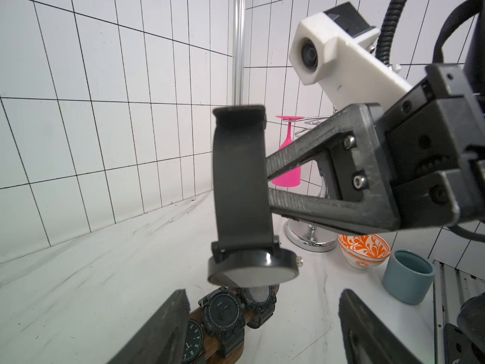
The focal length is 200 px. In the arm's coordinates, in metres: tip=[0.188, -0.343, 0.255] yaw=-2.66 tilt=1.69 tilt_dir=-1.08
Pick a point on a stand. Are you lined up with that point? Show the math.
Stand: pixel (199, 313)
Where the gripper would land if lowered straight down: (256, 297)
Error right in the image: about -0.056 m
Error up in the image: about 0.107 m (as if seen from straight overhead; perspective puts the point's pixel below the landing spot)
Image right, in the arm's axes = (cos(yaw), sin(yaw)) = (cos(-2.66), sin(-2.66)) = (-0.886, -0.463)
Image up, in the arm's axes = (-sin(yaw), cos(yaw)) = (0.463, -0.886)
Move = error right * image right + error up * image up = -0.056 * (-0.886, -0.463) + 0.107 * (0.463, -0.886) = (0.099, -0.069) m
Goal = tip + move = (0.188, -0.343) + (0.099, -0.069) = (0.287, -0.412) m
Distance to move = sqrt(0.099^2 + (-0.069)^2) = 0.121 m
Lined up (within 0.02 m)? 0.121 >= 0.02, so no
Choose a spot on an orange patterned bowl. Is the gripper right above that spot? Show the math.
Orange patterned bowl: pixel (362, 250)
Where the gripper would land if lowered straight down: (256, 297)
Error right in the image: about 0.252 m
Error up in the image: about 0.301 m
Image right, in the arm's axes = (cos(yaw), sin(yaw)) = (cos(-2.66), sin(-2.66)) = (-0.886, -0.463)
Image up, in the arm's axes = (-sin(yaw), cos(yaw)) = (0.463, -0.886)
Move = error right * image right + error up * image up = 0.252 * (-0.886, -0.463) + 0.301 * (0.463, -0.886) = (-0.084, -0.383) m
Goal = tip + move = (0.188, -0.343) + (-0.084, -0.383) = (0.104, -0.726) m
Distance to move = sqrt((-0.084)^2 + (-0.383)^2) = 0.392 m
Lined up (within 0.02 m)? 0.392 >= 0.02, so no
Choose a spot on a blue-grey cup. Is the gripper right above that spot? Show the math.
Blue-grey cup: pixel (408, 276)
Where the gripper would land if lowered straight down: (256, 297)
Error right in the image: about 0.301 m
Error up in the image: about 0.228 m
Image right, in the arm's axes = (cos(yaw), sin(yaw)) = (cos(-2.66), sin(-2.66)) = (-0.886, -0.463)
Image up, in the arm's axes = (-sin(yaw), cos(yaw)) = (0.463, -0.886)
Move = error right * image right + error up * image up = 0.301 * (-0.886, -0.463) + 0.228 * (0.463, -0.886) = (-0.161, -0.341) m
Goal = tip + move = (0.188, -0.343) + (-0.161, -0.341) = (0.027, -0.684) m
Distance to move = sqrt((-0.161)^2 + (-0.341)^2) = 0.377 m
Lined up (within 0.02 m)? 0.377 >= 0.02, so no
